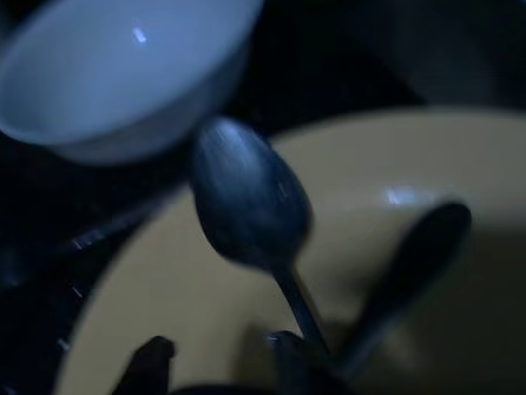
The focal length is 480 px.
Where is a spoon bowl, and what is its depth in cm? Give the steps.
Location: (250, 208)
Endpoints: (195, 146), (296, 254)
Size in the image = sqrt((296 - 195)^2 + (254 - 146)^2) = 148 px
True size ≈ 4.7 cm
Depth = focal length * true size / size in the image = 480 * 4.7 / 148 = 15.2 cm
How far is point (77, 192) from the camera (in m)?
0.259
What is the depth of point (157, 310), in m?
0.181
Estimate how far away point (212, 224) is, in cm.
15.4
